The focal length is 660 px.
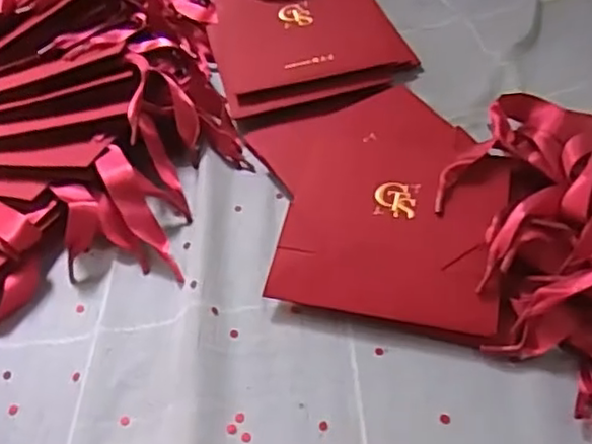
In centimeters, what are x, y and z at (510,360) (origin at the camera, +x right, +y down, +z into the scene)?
(12.3, 7.9, 37.9)

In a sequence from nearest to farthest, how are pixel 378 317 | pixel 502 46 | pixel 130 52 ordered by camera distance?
pixel 378 317
pixel 130 52
pixel 502 46

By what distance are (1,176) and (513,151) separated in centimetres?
38.5

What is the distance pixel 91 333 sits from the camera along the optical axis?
1.362 feet

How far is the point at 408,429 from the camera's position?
35.4cm

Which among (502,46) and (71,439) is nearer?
(71,439)

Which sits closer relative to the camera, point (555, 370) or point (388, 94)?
point (555, 370)

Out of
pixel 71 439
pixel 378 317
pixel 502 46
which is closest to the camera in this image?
pixel 71 439

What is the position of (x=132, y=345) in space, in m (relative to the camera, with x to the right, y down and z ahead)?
(-0.101, 0.076, 0.406)

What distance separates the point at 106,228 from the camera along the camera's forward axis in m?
0.463

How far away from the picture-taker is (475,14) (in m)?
0.660

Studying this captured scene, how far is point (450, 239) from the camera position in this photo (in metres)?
0.410

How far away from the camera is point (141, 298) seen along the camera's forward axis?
43.2cm

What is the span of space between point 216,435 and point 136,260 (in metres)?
0.152

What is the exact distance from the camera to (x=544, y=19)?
2.151ft

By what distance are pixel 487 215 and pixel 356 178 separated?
94 millimetres

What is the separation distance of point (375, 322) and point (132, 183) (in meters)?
0.196

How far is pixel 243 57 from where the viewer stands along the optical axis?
58.0cm

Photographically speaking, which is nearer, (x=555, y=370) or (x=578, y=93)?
(x=555, y=370)

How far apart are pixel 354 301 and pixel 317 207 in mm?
74

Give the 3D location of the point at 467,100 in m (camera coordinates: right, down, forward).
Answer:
(0.145, -0.102, 0.554)

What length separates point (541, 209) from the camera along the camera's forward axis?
39.6 centimetres
